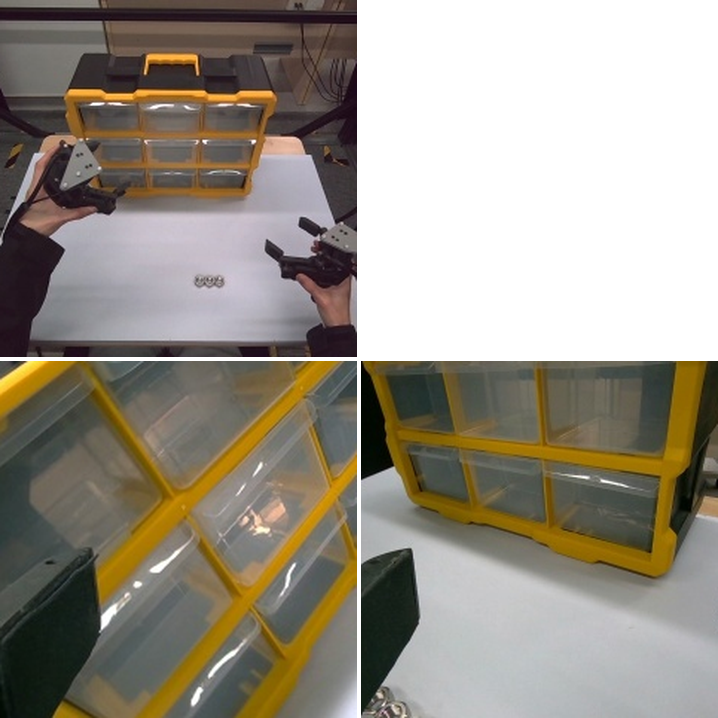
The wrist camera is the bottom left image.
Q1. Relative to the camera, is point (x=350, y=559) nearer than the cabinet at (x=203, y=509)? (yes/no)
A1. No

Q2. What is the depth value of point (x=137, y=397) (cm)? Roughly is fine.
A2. 18cm

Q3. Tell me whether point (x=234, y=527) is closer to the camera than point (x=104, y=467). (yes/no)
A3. No

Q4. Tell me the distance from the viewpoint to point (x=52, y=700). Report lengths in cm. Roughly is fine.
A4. 8cm

